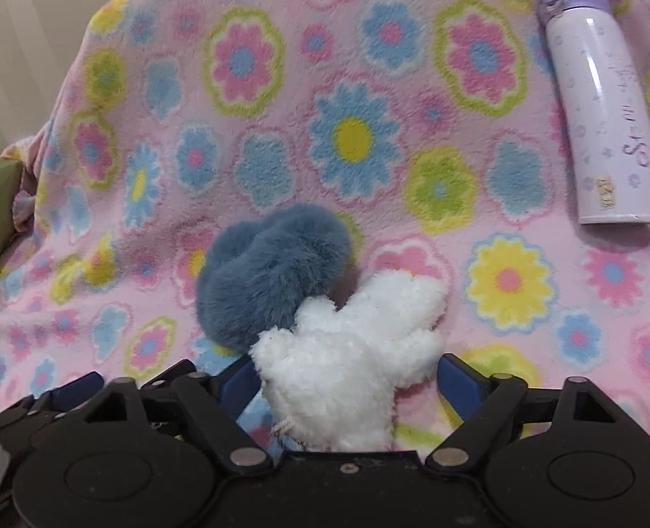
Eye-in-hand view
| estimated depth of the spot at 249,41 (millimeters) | 204 |
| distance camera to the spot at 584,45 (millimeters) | 140 |
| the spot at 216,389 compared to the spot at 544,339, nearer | spot at 216,389 |
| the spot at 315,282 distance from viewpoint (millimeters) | 168 |
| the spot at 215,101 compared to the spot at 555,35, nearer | spot at 555,35 |
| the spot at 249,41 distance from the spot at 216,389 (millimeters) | 223 |
